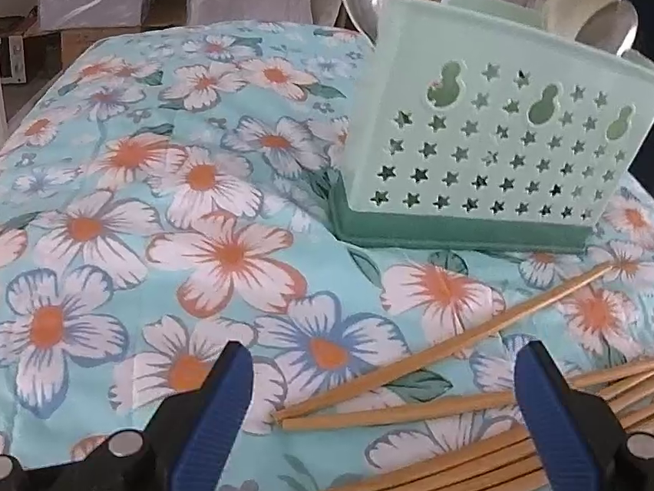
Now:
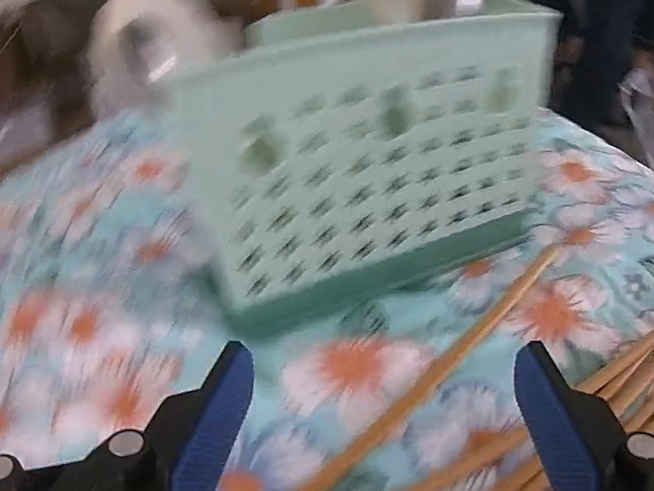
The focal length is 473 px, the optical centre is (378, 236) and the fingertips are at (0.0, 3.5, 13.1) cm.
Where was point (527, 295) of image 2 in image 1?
[581, 291]
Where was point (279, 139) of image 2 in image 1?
[457, 86]
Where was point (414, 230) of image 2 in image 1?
[512, 205]
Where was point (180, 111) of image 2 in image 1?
[399, 29]
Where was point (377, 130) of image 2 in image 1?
[524, 112]
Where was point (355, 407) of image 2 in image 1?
[436, 321]
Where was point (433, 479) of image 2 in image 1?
[488, 397]
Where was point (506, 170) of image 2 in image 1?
[594, 187]
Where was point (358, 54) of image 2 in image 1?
[535, 47]
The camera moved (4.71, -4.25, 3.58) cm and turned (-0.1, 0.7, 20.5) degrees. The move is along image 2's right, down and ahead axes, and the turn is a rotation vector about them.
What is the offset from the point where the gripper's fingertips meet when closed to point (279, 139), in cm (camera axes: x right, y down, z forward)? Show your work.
In image 1: (457, 86)
Lens distortion: small
Without the rotation = (457, 86) rotated by (0.1, -0.7, -20.5) degrees = (394, 68)
Parallax in x = 394 - 279 = 115 px
Pixels from centre = 394 - 378 = 16 px
Depth = (focal length * move right - pixels from centre * move ahead) / parallax = (473 * 4.71 - 16 * 3.58) / 115 = (2227.83 - 57.28) / 115 = 2170.55 / 115 = 18.9 cm
Right of the camera ≈ -4.1 cm
Down from the camera ≈ -4.0 cm
Offset = (right, down, depth) - fingertips = (-4.1, -4.0, 18.9) - (0.0, 3.5, 13.1) = (-4.1, -7.5, 5.8) cm
Between the fingers? no
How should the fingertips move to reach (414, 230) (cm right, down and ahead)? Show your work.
In image 1: (512, 205)
Lens distortion: small
Without the rotation = (512, 205) rotated by (0.1, -0.7, -20.5) degrees = (487, 160)
Parallax in x = 487 - 414 = 73 px
Pixels from centre = 487 - 378 = 109 px
Depth = (focal length * move right - pixels from centre * move ahead) / parallax = (473 * 4.71 - 109 * 3.58) / 73 = (2227.83 - 390.22) / 73 = 1837.61 / 73 = 25.2 cm
Right of the camera = (x - centre x) * depth / focal length = (414 - 378) * 25.2 / 473 = 1.9 cm
Down from the camera = (y - centre y) * depth / focal length = (230 - 236) * 25.2 / 473 = -0.3 cm
Offset = (right, down, depth) - fingertips = (1.9, -0.3, 25.2) - (0.0, 3.5, 13.1) = (1.9, -3.8, 12.1) cm
Between the fingers? no
